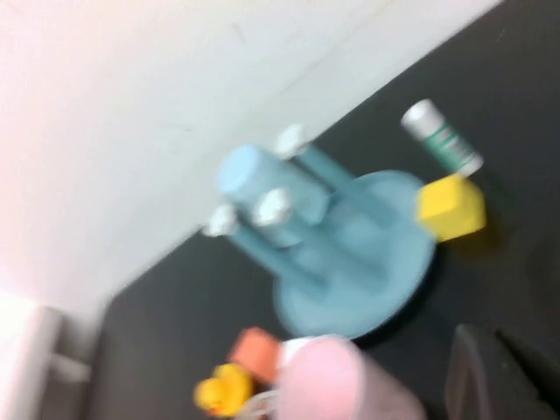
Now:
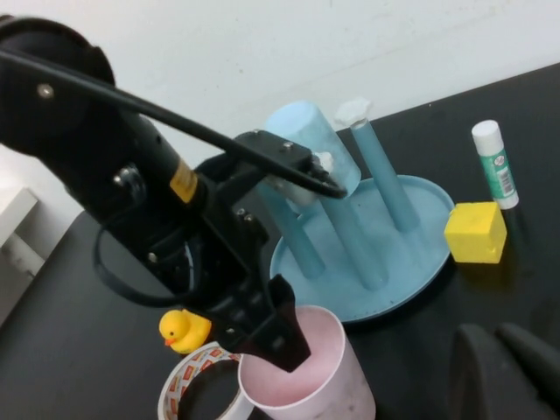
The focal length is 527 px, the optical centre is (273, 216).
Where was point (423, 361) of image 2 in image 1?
[446, 348]
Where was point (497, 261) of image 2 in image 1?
[482, 226]
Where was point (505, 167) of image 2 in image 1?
[454, 137]
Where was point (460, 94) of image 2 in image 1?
[396, 75]
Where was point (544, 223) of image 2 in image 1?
[510, 172]
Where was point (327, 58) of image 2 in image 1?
[262, 90]
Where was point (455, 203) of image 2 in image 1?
[425, 182]
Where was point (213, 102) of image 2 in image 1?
[178, 169]
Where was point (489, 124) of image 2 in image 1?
[421, 105]
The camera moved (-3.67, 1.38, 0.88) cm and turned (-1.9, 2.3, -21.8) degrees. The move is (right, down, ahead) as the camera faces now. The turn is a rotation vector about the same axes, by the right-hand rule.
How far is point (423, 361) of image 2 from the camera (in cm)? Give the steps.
Same point in image 1: (446, 348)
Lens distortion: small
With the camera's turn undone = (446, 348) rotated by (1.9, -2.3, 21.8) degrees = (365, 378)
Shift in x = 365 − 423 = -58 px
Pixels from centre = 365 − 273 = 92 px
Depth = (focal length × move right − pixels from centre × move ahead) / shift = (527 × (-3.67) − 92 × 0.88) / (-58) = (-1934.09 − 80.96) / (-58) = -2015.05 / (-58) = 34.7 cm
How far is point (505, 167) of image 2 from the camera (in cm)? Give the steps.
Same point in image 1: (454, 137)
Lens distortion: small
With the camera's turn undone = (454, 137) rotated by (1.9, -2.3, 21.8) degrees = (451, 189)
Shift in x = 451 − 505 = -54 px
Pixels from centre = 451 − 273 = 178 px
Depth = (focal length × move right − pixels from centre × move ahead) / shift = (527 × (-3.67) − 178 × 0.88) / (-54) = (-1934.09 − 156.64) / (-54) = -2090.73 / (-54) = 38.7 cm
